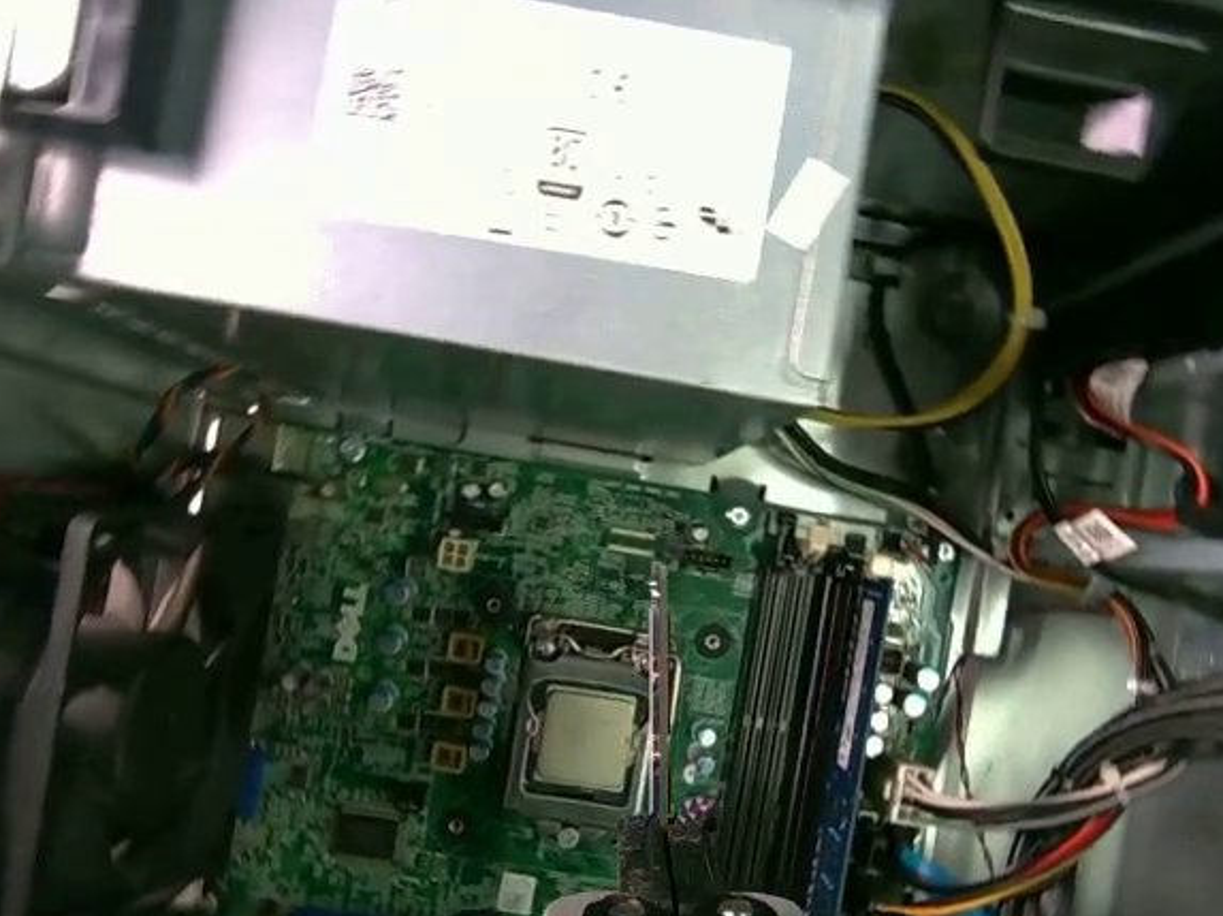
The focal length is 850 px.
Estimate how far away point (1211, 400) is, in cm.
23.7
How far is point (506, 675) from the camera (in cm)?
28.4
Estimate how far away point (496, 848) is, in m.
0.28
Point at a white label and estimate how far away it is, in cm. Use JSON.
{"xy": [551, 122], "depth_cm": 14.5}
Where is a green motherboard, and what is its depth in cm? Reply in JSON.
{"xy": [378, 635], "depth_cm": 28.4}
